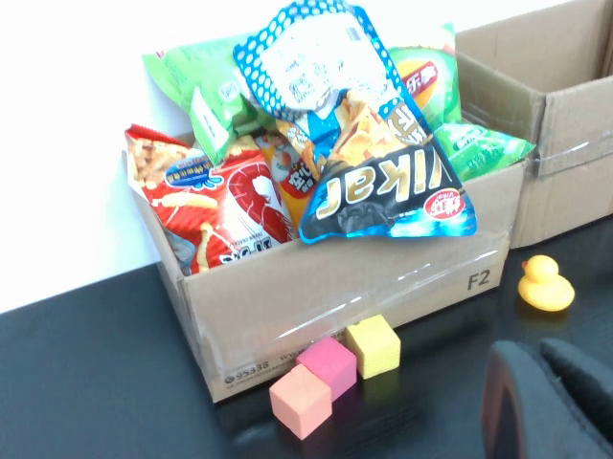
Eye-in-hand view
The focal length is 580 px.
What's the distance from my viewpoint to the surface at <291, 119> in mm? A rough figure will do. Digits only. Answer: 469
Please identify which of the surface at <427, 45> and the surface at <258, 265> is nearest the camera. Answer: surface at <258, 265>
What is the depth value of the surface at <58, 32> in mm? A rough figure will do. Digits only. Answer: 487
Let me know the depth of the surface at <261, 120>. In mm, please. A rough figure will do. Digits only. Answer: 500
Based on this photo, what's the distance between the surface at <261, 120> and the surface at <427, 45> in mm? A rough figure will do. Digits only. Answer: 162
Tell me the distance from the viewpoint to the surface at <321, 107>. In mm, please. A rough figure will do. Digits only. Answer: 461
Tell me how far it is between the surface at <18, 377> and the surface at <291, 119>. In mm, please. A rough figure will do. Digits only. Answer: 340
